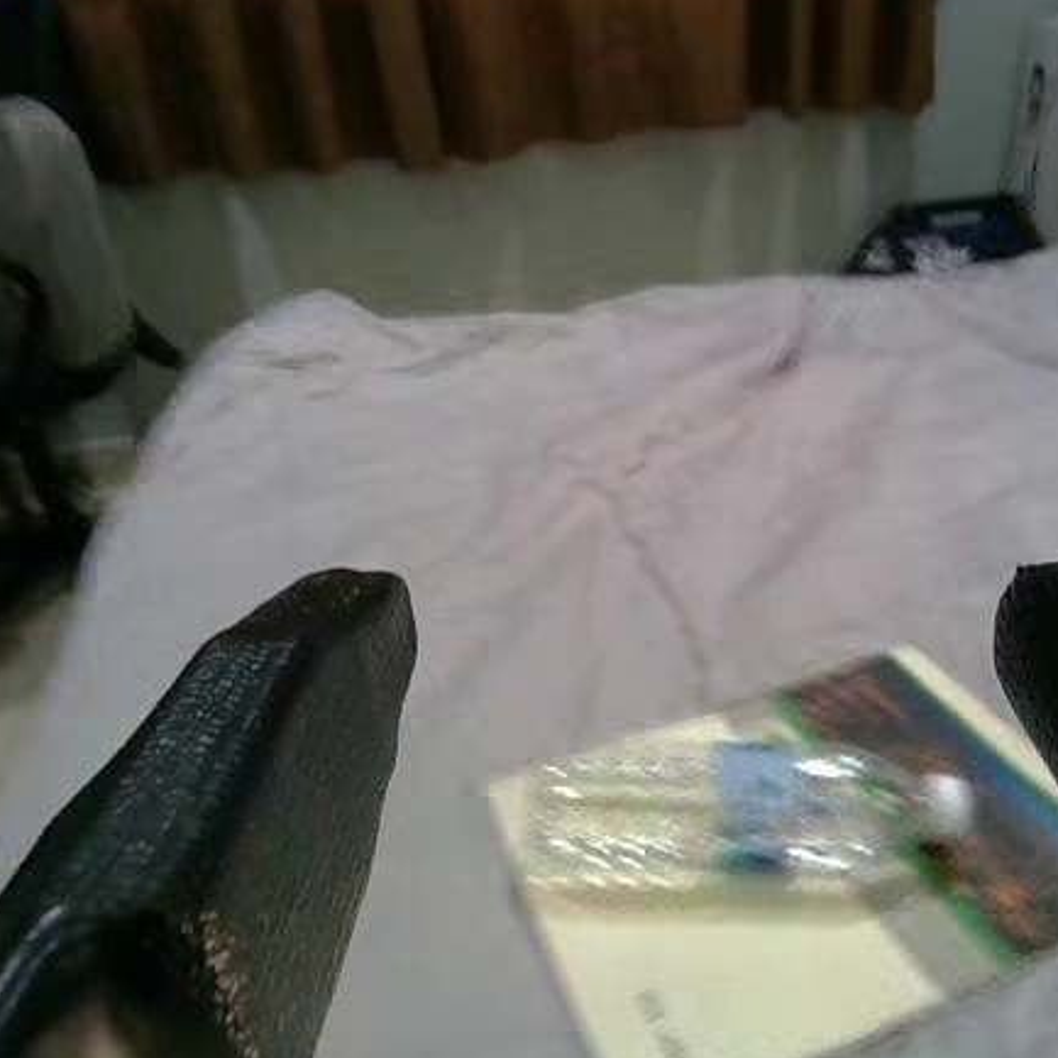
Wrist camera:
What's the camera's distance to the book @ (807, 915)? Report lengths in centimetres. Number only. 45.6
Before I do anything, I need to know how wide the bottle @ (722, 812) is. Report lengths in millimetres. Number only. 67
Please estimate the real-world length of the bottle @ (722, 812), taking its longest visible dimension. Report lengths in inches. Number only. 8.6
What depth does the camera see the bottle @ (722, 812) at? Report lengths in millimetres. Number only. 487
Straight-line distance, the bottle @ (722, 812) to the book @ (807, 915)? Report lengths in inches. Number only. 2.4
